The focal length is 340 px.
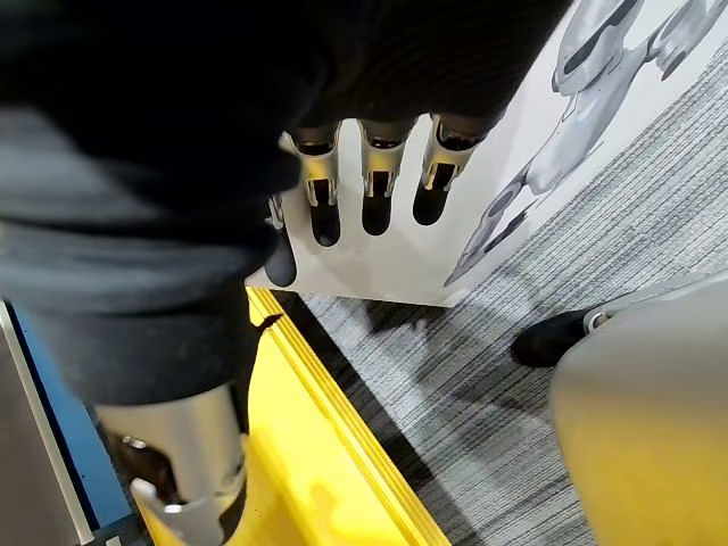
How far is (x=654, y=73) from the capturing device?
0.946ft

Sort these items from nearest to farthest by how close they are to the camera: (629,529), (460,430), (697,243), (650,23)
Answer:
(629,529) → (650,23) → (697,243) → (460,430)

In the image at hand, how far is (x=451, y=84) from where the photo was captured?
6.6 cm

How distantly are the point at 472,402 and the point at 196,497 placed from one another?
55.5 centimetres

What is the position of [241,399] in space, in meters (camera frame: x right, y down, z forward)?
(-0.024, 0.024, 0.073)

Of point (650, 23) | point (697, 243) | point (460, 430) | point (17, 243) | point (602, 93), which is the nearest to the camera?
point (17, 243)

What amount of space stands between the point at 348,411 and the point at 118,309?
18.34 inches

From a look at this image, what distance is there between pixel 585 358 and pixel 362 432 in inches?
14.20

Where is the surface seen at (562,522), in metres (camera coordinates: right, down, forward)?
(0.309, 0.348, 0.503)

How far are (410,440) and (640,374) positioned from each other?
530 mm

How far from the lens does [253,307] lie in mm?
503

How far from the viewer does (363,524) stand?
41.2 cm

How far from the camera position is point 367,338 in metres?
0.641

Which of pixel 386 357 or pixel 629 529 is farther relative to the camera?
pixel 386 357

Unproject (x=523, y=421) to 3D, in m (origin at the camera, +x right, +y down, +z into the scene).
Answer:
(0.262, 0.207, 0.527)

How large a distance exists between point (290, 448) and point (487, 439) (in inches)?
12.34

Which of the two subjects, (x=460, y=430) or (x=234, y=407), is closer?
(x=234, y=407)

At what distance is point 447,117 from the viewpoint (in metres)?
0.085

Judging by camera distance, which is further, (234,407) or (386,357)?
(386,357)

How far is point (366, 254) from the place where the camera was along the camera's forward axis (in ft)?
0.728

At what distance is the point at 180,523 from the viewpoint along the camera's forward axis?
78mm

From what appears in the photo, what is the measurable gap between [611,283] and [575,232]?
0.284 feet

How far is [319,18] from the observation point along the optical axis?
0.148ft
